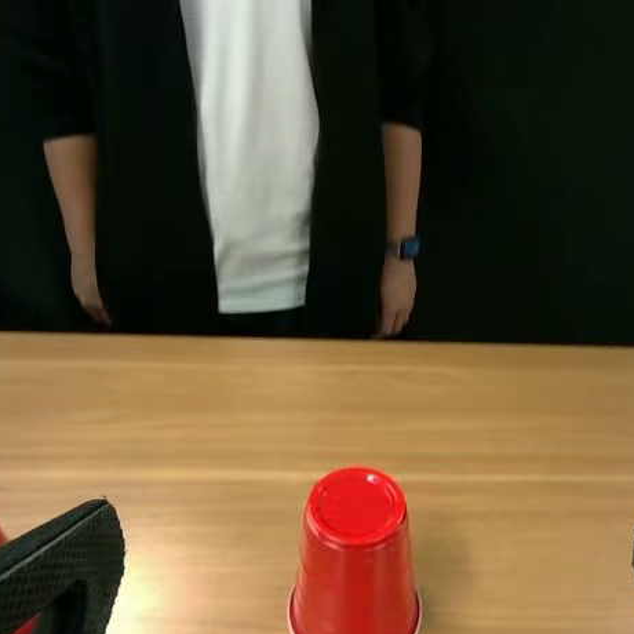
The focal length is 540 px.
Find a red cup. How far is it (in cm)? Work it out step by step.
Pixel: (354, 605)
Opposite edges: (301, 564), (411, 564)
Size in pixels = 411 - 301 = 110 px
Actual size ~ 7.0 cm
Distance from the camera = focal length * actual size / size in pixels = 540 * 7.0 / 110 = 34.4 cm
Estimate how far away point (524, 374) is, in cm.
64.9
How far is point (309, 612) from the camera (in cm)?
35.0
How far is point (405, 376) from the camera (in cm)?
63.8
